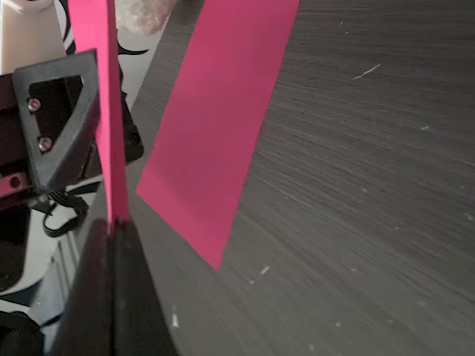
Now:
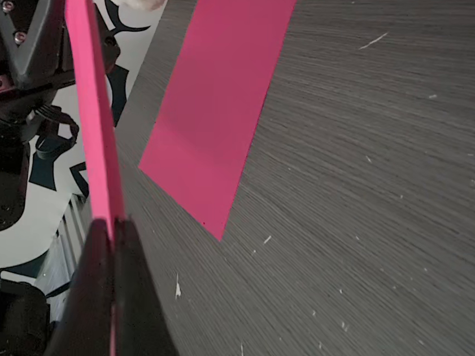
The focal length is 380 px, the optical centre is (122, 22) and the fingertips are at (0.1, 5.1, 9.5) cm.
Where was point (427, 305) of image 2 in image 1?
[423, 340]
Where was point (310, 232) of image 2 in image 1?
[307, 263]
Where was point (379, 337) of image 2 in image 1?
out of view
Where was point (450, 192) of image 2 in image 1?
[443, 224]
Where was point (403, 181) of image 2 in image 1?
[397, 213]
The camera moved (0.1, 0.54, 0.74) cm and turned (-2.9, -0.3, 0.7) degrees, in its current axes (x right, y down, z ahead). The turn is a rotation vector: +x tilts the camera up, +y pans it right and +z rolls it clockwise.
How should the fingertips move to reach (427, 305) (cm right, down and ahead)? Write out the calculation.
In image 1: (423, 340)
Lens distortion: small
With the camera's turn undone = (423, 340) rotated by (2.9, 0.3, -0.7) degrees = (418, 306)
Disparity in x = 418 - 427 = -9 px, too small to triangulate
Depth by eye ~ 20.8 cm
Right of the camera ~ 16.8 cm
Down from the camera ~ 14.5 cm
Offset = (right, down, depth) - fingertips = (16.8, 14.5, 20.8) - (0.1, 5.1, 9.5) = (16.7, 9.4, 11.3) cm
Between the fingers? no
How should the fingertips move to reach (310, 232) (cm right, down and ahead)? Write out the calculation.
In image 1: (307, 263)
Lens distortion: small
With the camera's turn undone = (307, 263) rotated by (2.9, 0.3, -0.7) degrees = (307, 235)
Disparity in x = 307 - 310 = -3 px, too small to triangulate
Depth by eye ~ 28.5 cm
Right of the camera ~ 14.2 cm
Down from the camera ~ 14.7 cm
Offset = (right, down, depth) - fingertips = (14.2, 14.7, 28.5) - (0.1, 5.1, 9.5) = (14.1, 9.6, 19.0) cm
Between the fingers? no
